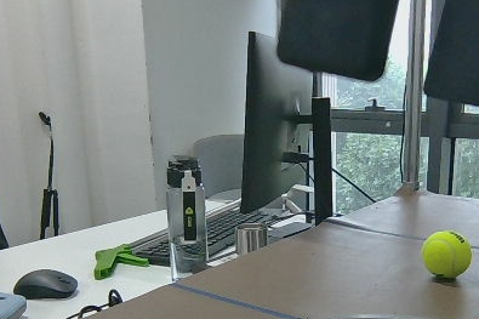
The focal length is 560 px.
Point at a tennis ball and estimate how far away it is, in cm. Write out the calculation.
Position in the image: (445, 249)
Opposite edges: (422, 254), (471, 254)
Span in pixels = 471 - 422 = 49 px
True span ≈ 6.5 cm
Depth = focal length · true span / span in pixels = 560 · 6.5 / 49 = 74.3 cm
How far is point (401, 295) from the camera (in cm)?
73.0
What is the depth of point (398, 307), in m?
0.69
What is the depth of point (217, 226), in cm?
140.5
